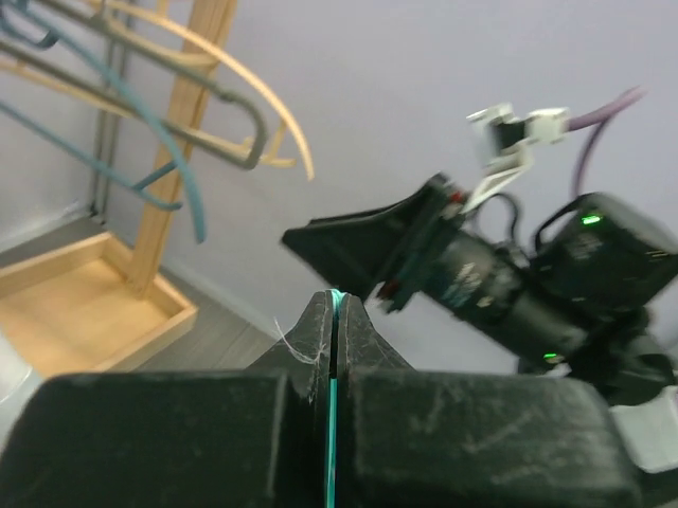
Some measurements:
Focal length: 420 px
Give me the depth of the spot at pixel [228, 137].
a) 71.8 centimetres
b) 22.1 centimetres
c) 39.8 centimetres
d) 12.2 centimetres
a
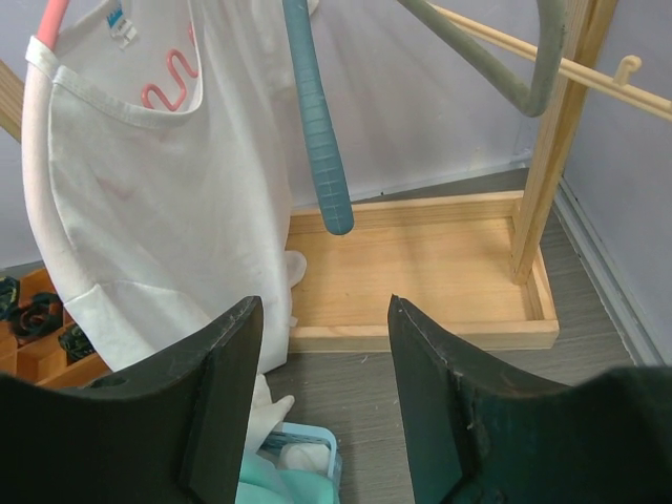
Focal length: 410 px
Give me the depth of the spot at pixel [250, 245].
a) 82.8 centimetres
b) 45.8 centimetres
b
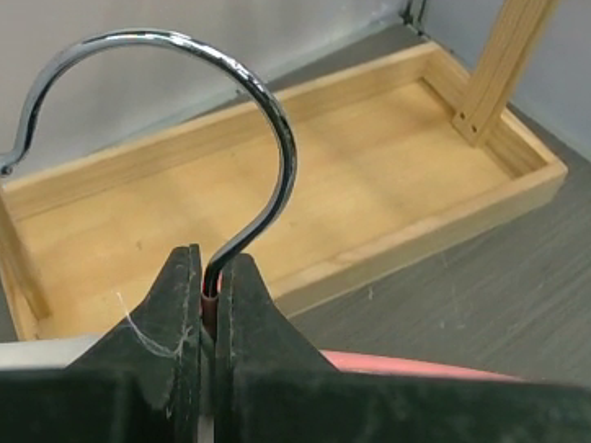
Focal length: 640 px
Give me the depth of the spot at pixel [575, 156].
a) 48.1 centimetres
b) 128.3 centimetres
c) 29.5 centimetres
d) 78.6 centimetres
d
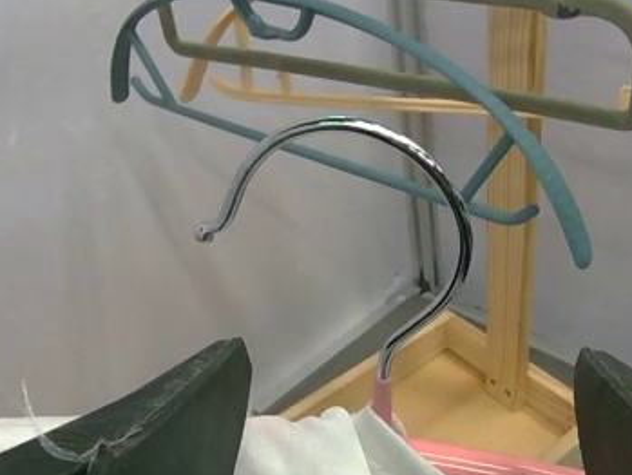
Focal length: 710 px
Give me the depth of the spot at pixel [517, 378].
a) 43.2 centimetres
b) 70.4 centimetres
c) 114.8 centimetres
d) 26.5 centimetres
b
